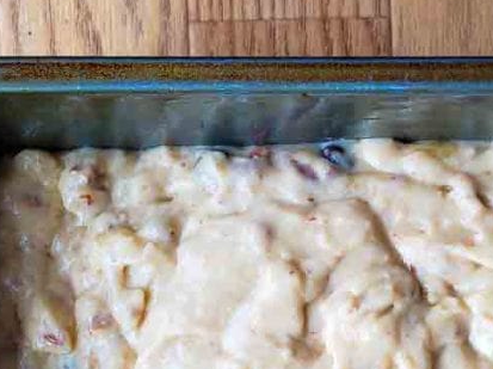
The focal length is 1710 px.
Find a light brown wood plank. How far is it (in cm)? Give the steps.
Location: (293, 38)
Endpoints: (190, 38), (390, 36)
Apparent span = √((390 − 190)² + (38 − 36)²) = 200 px
True span ≈ 5.7 cm
Depth = focal length × true span / apparent span = 1710 × 5.7 / 200 = 48.7 cm
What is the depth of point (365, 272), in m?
0.45
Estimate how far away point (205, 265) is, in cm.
45.0
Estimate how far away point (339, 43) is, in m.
0.49
